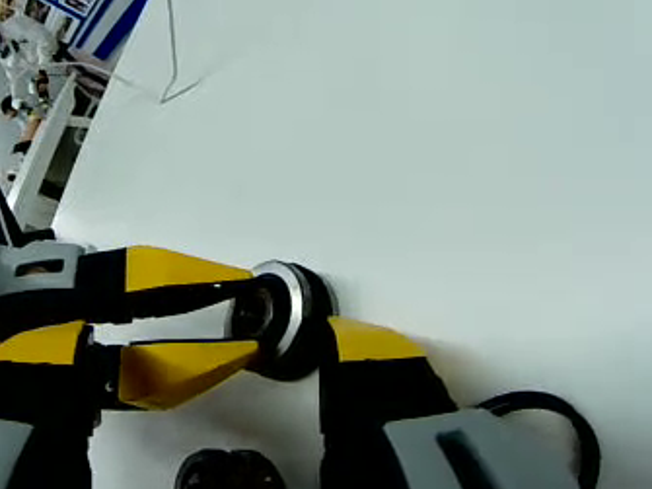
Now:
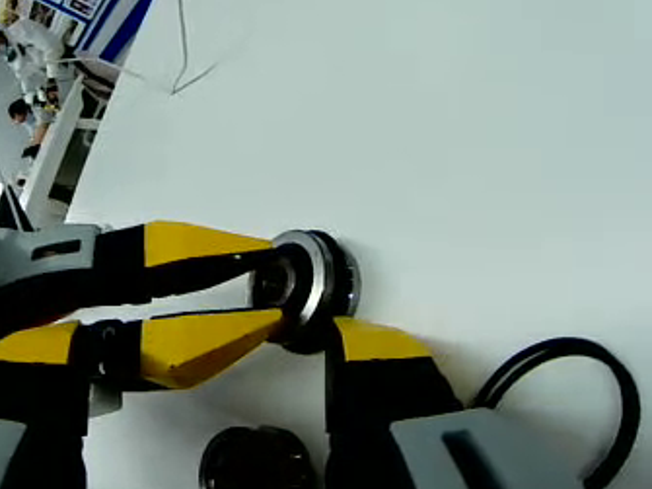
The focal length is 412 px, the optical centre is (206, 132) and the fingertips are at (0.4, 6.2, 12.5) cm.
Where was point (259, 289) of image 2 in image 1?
[238, 317]
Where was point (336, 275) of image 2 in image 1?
[315, 308]
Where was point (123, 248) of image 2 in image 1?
[105, 271]
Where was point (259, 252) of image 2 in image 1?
[239, 281]
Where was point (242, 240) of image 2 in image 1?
[222, 269]
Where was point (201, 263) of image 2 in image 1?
[181, 290]
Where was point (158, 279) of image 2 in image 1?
[138, 302]
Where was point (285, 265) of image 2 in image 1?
[264, 296]
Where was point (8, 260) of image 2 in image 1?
out of view
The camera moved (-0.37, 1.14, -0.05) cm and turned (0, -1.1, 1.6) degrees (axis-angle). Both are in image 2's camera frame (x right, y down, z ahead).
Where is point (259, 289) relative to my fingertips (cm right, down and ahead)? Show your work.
Match in image 1: (238, 317)
Lens distortion: too large to triangulate
Depth ~ 14.0 cm
Right of the camera ~ 1.9 cm
Down from the camera ~ 5.7 cm
Offset = (right, down, depth) - fingertips = (1.9, 5.7, 14.0) - (0.4, 6.2, 12.5) = (1.5, -0.5, 1.5) cm
Is that point where the fingertips would close? maybe
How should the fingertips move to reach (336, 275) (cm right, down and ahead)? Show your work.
Match in image 1: (315, 308)
Lens distortion: too large to triangulate
Depth ~ 12.1 cm
Right of the camera ~ 4.2 cm
Down from the camera ~ 4.6 cm
Offset = (right, down, depth) - fingertips = (4.2, 4.6, 12.1) - (0.4, 6.2, 12.5) = (3.8, -1.6, -0.4) cm
Is that point where the fingertips would close? maybe
